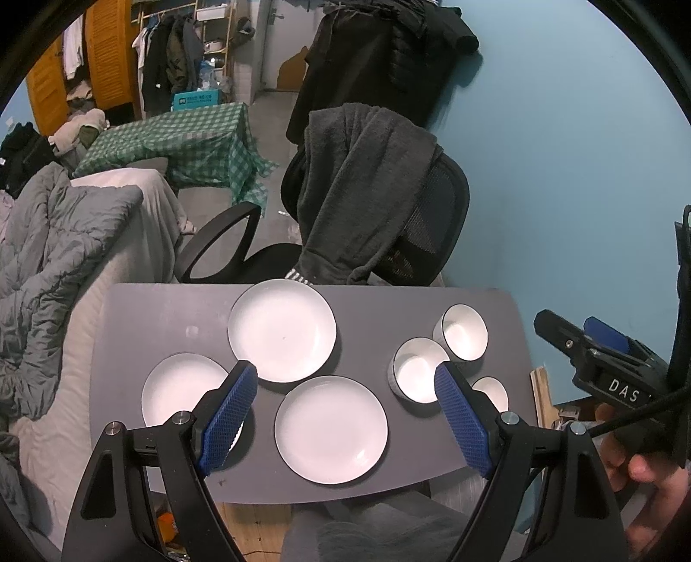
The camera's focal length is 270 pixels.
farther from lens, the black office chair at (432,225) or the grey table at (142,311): the black office chair
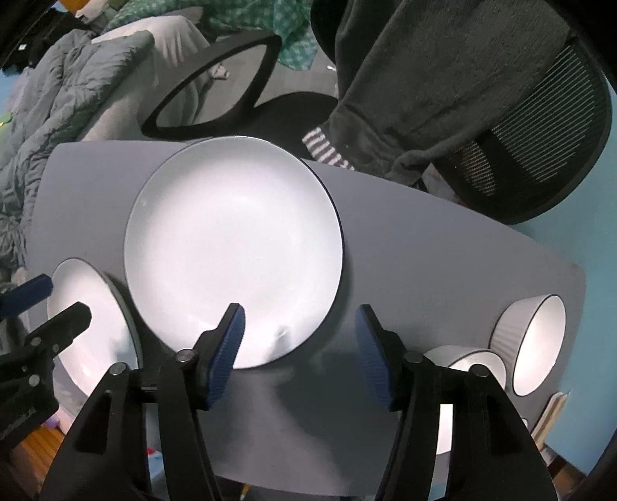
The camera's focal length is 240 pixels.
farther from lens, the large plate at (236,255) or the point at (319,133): the point at (319,133)
